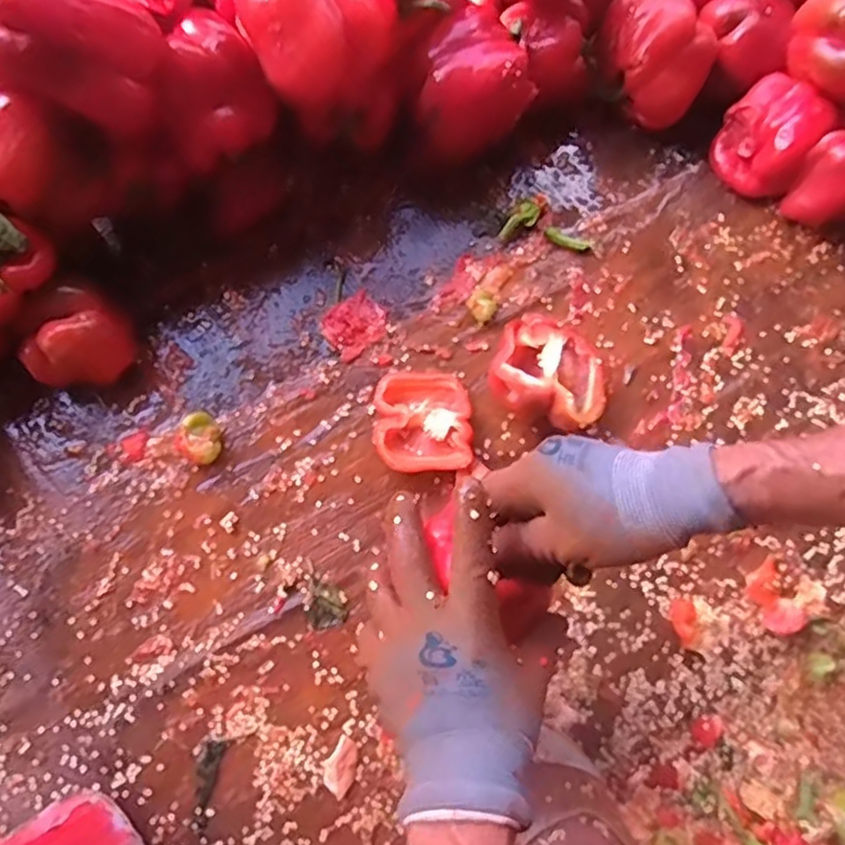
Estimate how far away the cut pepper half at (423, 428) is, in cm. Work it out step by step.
Endpoints: (423, 372), (422, 472)
Actual span ≈ 8.1 cm
Span in pixels = √((423 − 422)² + (472 − 372)²) = 100 px
Focal length ≈ 690 px
Distance = focal length × actual span ÷ span in pixels = 690 × 8.1 ÷ 100 = 55.9 cm
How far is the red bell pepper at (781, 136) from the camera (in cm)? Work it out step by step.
Endpoints: (808, 83), (728, 187)
Actual span ≈ 11.7 cm
Span in pixels = √((808 − 728)² + (187 − 83)²) = 131 px
Distance = focal length × actual span ÷ span in pixels = 690 × 11.7 ÷ 131 = 61.6 cm
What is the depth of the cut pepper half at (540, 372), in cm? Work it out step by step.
Endpoints: (493, 356), (606, 403)
Actual span ≈ 10.0 cm
Span in pixels = √((606 − 493)² + (403 − 356)²) = 122 px
Distance = focal length × actual span ÷ span in pixels = 690 × 10.0 ÷ 122 = 56.6 cm
